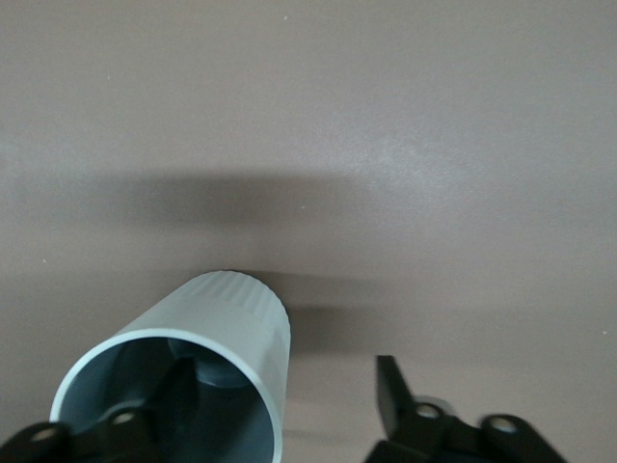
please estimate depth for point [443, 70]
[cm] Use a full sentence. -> Measured from the camera, point [443, 70] is 19.9 centimeters away.
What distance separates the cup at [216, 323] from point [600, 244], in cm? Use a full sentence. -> The Euclidean distance from the cup at [216, 323] to point [600, 244] measures 21.4 centimeters.
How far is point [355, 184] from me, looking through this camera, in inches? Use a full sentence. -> The distance from the camera to point [355, 184] is 8.2 inches.
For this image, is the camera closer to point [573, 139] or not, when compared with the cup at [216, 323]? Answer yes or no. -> No
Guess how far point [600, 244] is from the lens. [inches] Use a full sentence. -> The camera sees point [600, 244] at a depth of 8.3 inches.
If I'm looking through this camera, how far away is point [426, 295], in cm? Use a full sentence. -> From where the picture was taken, point [426, 295] is about 21.6 centimeters away.
